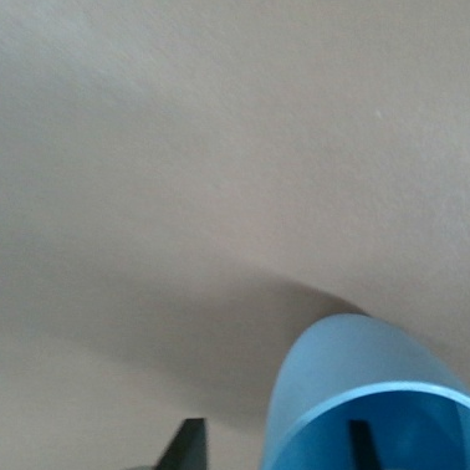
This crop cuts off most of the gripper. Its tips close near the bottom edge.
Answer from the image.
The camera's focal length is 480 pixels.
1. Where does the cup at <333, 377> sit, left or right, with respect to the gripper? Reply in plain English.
With the gripper as reference, the cup at <333, 377> sits to the right.
